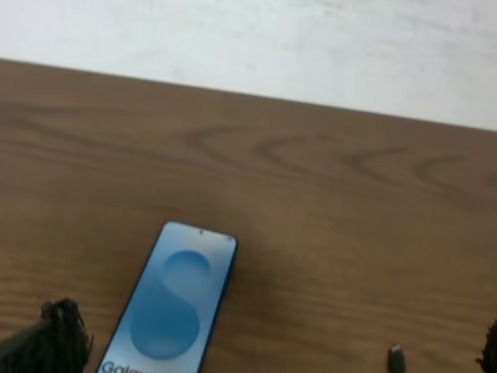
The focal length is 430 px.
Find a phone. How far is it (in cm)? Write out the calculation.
Pixel: (150, 364)
Edge pixels: (129, 300), (213, 325)
Size in pixels = √((213 - 129)² + (325 - 300)²) = 88 px
Actual size ≈ 7.3 cm
Distance = focal length × actual size / size in pixels = 430 × 7.3 / 88 = 35.7 cm
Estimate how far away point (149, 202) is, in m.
0.43
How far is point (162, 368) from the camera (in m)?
0.33
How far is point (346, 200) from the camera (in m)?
0.49
